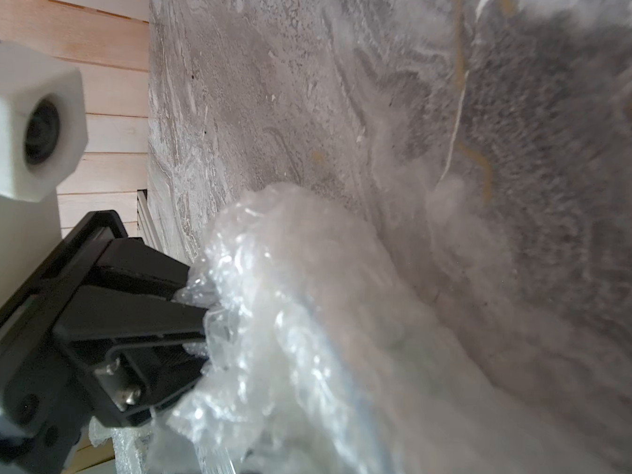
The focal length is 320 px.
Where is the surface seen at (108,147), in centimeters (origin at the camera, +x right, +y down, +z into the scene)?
(-36.3, -14.6, 50.9)

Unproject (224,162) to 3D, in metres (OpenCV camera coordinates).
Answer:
(-0.075, -0.055, 0.244)

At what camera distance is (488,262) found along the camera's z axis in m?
0.10

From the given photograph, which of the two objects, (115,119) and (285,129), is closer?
(285,129)

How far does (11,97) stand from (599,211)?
13.6 centimetres

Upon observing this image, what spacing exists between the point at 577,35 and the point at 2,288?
0.584 ft

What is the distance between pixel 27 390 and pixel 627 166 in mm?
164

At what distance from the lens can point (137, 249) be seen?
0.13m

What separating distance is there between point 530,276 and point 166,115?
0.39 m

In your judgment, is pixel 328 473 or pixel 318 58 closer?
pixel 328 473

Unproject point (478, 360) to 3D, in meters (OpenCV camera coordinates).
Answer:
(0.051, 0.036, 0.107)

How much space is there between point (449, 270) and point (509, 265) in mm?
18

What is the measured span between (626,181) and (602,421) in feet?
0.18

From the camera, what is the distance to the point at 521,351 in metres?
0.10

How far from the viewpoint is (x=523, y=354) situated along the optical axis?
9.6 cm

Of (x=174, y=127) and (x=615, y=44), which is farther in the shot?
(x=174, y=127)

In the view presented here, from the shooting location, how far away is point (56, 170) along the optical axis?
82 mm

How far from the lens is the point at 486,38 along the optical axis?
0.09 meters

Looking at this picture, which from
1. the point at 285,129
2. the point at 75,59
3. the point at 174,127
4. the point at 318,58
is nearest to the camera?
the point at 318,58

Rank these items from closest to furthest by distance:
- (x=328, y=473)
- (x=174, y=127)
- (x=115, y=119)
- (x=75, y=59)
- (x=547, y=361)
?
(x=328, y=473) < (x=547, y=361) < (x=174, y=127) < (x=75, y=59) < (x=115, y=119)

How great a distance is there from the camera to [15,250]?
0.319 feet

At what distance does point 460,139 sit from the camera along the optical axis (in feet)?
0.33

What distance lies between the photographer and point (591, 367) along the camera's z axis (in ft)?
0.28
